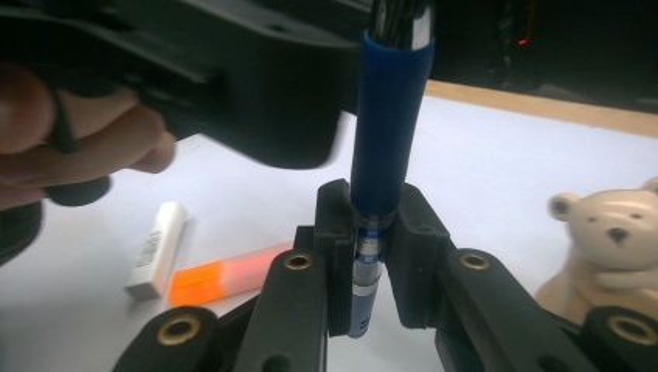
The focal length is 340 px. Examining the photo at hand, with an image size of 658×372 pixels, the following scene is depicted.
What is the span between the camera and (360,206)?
8.5 cm

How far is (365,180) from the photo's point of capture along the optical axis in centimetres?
7.9

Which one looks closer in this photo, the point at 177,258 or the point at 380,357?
the point at 380,357

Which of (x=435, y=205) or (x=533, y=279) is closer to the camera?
(x=533, y=279)

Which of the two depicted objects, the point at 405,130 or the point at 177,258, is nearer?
the point at 405,130

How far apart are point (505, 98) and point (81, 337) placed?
51.6 centimetres

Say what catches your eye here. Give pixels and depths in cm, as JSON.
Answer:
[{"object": "orange highlighter", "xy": [225, 279], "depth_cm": 22.4}, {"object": "white eraser", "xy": [155, 248], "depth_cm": 25.1}, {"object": "bear", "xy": [613, 228], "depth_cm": 10.2}]

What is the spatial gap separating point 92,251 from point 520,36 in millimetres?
2072

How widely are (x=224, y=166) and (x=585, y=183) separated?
344 millimetres

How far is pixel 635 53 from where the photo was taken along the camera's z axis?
4.320 ft

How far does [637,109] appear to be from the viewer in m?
1.386

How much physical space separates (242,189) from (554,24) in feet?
6.152

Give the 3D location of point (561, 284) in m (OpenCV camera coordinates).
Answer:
(0.089, 0.038, 0.129)

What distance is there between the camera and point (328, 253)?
7.4 cm

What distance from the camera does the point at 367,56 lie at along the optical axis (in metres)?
0.061

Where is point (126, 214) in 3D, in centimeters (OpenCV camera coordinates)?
(-20.1, 2.8, 33.1)

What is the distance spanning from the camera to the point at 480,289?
62mm

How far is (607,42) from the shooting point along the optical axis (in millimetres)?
1397
